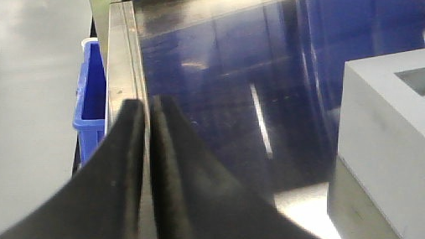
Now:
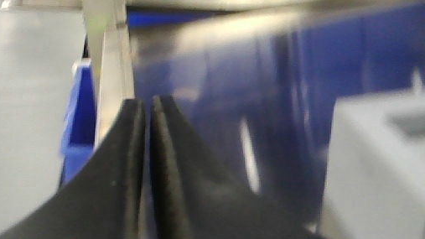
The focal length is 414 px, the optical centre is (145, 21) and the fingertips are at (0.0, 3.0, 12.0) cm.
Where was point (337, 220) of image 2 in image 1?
[351, 176]
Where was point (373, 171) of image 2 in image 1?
[387, 126]
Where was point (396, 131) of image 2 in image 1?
[409, 87]
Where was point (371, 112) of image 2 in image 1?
[383, 70]
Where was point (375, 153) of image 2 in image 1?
[387, 110]
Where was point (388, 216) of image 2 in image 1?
[403, 171]
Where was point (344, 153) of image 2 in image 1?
[355, 112]
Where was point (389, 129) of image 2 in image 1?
[401, 86]
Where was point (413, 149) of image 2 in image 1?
out of view
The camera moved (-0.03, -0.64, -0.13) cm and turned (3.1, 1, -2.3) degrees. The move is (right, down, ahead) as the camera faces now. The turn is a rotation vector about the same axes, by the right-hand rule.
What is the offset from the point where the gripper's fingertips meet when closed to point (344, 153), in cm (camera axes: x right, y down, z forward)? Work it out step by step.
In image 1: (355, 112)
Lens distortion: small, but there's too little parallax to triangulate reliably
Estimated depth ≈ 27.2 cm
Right of the camera ≈ 12.9 cm
Down from the camera ≈ 8.6 cm
From the fingertips = (right, down, depth) - fingertips = (12.9, 8.6, 27.2) - (0.0, 3.0, 12.0) = (12.9, 5.6, 15.2) cm
Between the fingers? no
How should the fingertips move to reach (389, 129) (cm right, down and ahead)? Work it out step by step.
In image 1: (401, 86)
Lens distortion: small, but there's too little parallax to triangulate reliably
Estimated depth ≈ 24.9 cm
Right of the camera ≈ 14.5 cm
Down from the camera ≈ 6.5 cm
From the fingertips = (right, down, depth) - fingertips = (14.5, 6.5, 24.9) - (0.0, 3.0, 12.0) = (14.5, 3.5, 12.9) cm
Between the fingers? no
